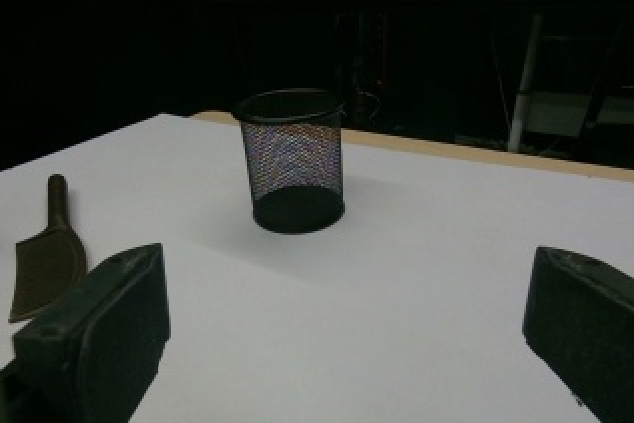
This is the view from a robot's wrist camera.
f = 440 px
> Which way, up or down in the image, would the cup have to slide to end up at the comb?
down
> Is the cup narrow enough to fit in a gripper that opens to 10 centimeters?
yes
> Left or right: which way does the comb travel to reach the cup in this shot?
right
